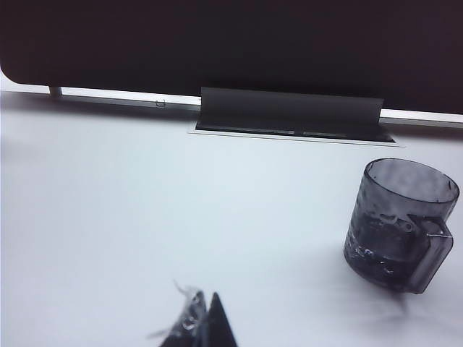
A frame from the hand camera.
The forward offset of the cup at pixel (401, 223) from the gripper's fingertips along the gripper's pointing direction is 6.1 inches.
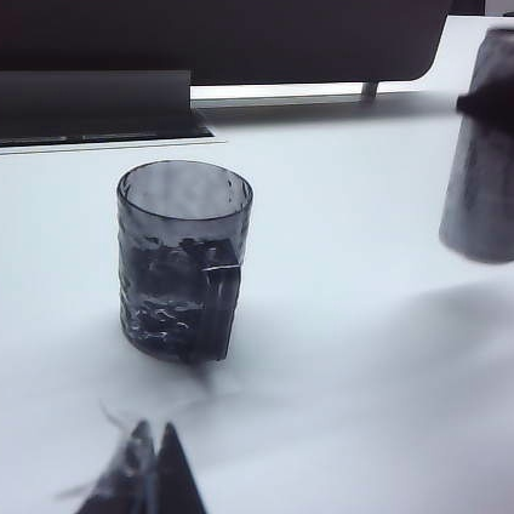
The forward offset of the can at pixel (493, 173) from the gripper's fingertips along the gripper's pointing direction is 9.9 inches.
